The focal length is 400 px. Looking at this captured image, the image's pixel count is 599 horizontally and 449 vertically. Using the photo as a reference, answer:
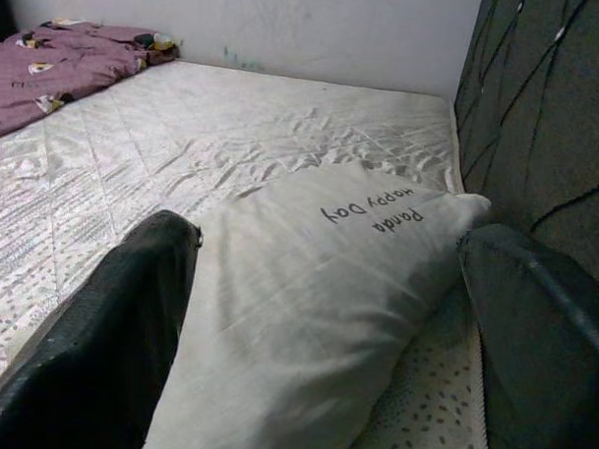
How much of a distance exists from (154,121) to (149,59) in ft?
1.711

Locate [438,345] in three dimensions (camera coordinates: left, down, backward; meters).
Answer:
(-0.189, 0.165, -0.554)

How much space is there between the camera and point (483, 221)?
0.587 metres

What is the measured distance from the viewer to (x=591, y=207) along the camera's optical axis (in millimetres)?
343

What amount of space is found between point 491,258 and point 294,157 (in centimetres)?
91.7

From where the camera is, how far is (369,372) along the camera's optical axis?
1.303 ft

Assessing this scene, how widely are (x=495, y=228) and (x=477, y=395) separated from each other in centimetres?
48.6

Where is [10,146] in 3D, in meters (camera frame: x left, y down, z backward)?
(0.697, -0.187, -0.968)

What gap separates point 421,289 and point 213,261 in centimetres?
24.7

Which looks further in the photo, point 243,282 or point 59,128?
point 59,128

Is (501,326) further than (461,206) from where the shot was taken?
No

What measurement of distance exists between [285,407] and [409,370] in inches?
9.82

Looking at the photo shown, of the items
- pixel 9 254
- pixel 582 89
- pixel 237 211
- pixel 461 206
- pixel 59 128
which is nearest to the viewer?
pixel 582 89

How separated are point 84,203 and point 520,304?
2.806ft

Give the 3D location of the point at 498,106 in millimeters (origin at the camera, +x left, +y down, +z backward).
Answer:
(-359, -213, -726)

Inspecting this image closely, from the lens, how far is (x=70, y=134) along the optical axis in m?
1.033

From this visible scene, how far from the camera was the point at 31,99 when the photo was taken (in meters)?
1.127

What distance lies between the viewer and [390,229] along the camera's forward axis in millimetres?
511

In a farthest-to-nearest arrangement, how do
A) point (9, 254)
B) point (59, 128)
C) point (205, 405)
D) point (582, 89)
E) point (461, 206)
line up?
point (59, 128), point (9, 254), point (461, 206), point (582, 89), point (205, 405)

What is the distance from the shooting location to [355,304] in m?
0.418

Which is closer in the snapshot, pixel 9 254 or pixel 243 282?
pixel 243 282

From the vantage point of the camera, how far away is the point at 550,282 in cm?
7.0

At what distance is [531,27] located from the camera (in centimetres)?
61.3
